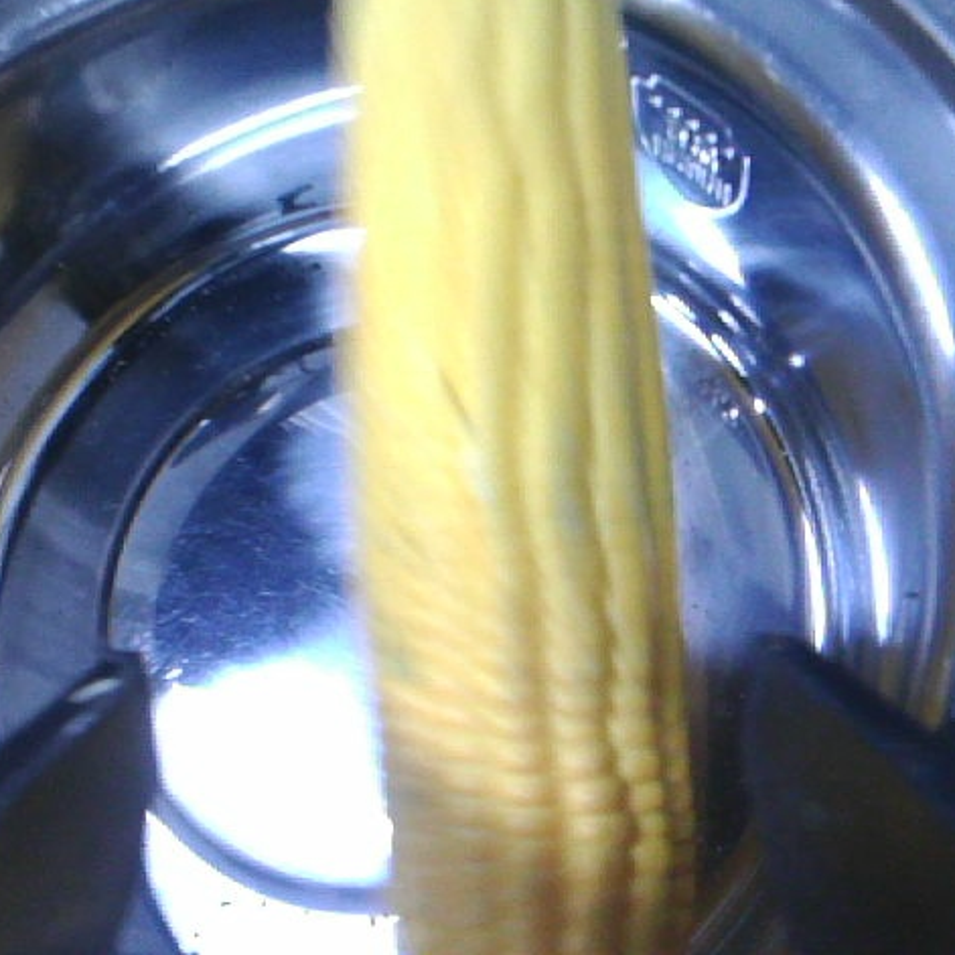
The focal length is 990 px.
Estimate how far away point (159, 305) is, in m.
0.226
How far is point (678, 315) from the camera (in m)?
0.193
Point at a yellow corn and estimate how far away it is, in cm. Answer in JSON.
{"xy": [501, 351], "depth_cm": 11.1}
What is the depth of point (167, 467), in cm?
23.1
